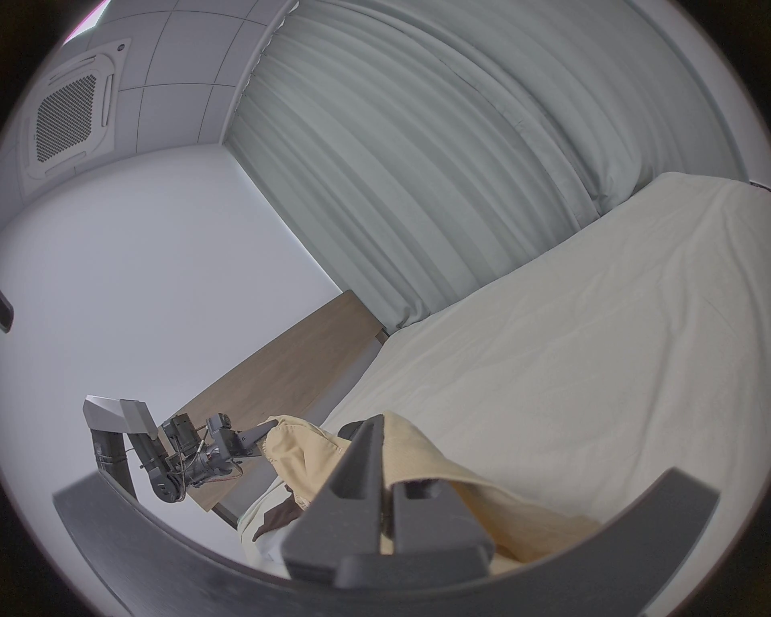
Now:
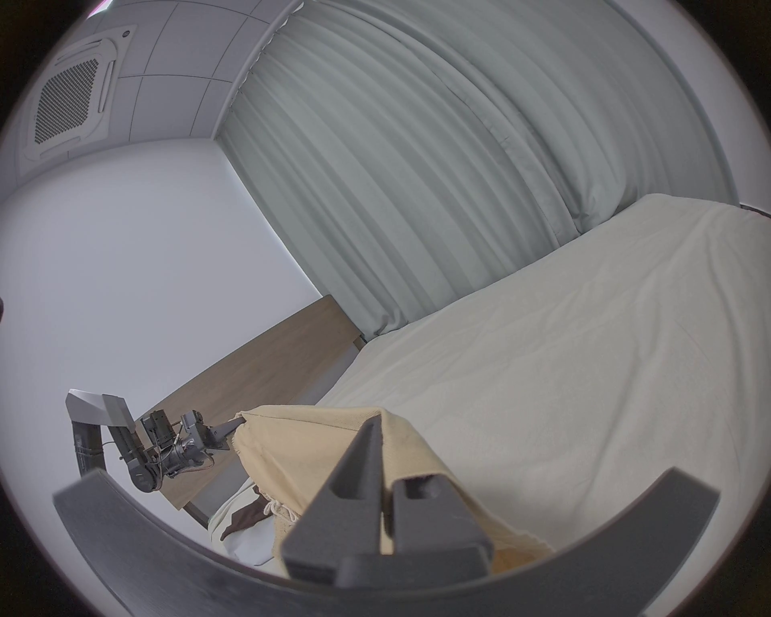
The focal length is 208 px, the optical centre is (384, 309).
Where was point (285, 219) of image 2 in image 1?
[301, 217]
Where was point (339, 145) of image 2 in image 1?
[351, 139]
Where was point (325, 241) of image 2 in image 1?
[342, 236]
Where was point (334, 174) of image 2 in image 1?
[348, 168]
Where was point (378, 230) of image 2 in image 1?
[396, 222]
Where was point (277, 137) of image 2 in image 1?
[286, 136]
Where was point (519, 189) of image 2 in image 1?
[536, 173]
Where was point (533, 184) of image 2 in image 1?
[550, 167]
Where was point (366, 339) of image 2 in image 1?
[389, 332]
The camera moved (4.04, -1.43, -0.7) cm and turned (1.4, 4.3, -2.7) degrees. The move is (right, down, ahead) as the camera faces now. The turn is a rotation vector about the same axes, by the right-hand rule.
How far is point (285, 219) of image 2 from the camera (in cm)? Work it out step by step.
Same point in image 1: (301, 217)
Lens distortion: too large to triangulate
Depth ~ 137.0 cm
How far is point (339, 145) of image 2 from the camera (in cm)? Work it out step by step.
Same point in image 1: (351, 139)
Lens distortion: too large to triangulate
Depth ~ 103.3 cm
